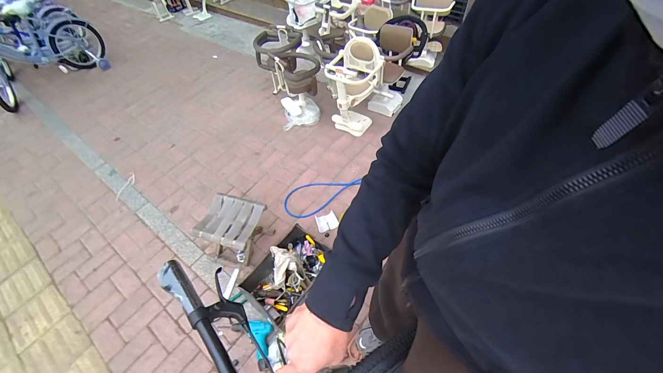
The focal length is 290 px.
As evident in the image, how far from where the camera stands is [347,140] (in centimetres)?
197.9

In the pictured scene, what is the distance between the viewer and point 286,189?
1.745m

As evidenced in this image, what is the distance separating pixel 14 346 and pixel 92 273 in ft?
1.208

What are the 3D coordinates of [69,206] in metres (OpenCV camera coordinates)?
(-1.489, 0.111, 1.619)

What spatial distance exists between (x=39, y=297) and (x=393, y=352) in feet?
5.486

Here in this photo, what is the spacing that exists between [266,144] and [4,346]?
1567mm

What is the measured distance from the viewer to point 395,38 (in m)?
1.795

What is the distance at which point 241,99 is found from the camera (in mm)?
2180

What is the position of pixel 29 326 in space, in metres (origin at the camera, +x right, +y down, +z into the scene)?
(-1.348, 0.628, 1.276)

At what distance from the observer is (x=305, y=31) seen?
7.443ft

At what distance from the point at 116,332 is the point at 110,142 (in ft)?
4.299

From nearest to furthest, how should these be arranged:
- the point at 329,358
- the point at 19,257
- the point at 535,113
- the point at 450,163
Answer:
the point at 535,113
the point at 450,163
the point at 329,358
the point at 19,257

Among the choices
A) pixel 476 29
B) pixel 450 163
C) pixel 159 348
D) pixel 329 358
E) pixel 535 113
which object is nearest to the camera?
pixel 535 113

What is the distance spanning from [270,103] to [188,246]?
1178 millimetres

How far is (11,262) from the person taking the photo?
4.698 ft

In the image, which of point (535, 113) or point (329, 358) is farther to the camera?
point (329, 358)

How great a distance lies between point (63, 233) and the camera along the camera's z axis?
5.067 ft

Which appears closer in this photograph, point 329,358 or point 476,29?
point 476,29

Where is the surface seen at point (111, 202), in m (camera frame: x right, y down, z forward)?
(-1.293, 0.093, 1.675)

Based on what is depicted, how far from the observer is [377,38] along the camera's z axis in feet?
6.304

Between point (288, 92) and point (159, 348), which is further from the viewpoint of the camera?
point (288, 92)

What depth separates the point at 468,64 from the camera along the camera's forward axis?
23.6 centimetres

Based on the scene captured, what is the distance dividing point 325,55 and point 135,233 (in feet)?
5.075
